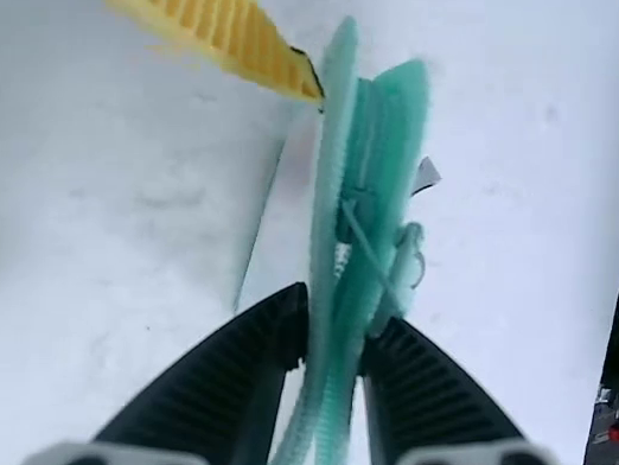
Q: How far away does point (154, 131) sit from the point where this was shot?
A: 27.1 cm
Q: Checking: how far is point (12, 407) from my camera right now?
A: 28.0 cm
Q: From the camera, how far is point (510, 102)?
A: 36.0 cm
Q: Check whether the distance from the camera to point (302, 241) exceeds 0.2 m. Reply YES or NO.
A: YES
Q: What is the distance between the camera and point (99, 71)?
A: 25.5 cm
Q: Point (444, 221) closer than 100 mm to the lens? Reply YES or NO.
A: NO
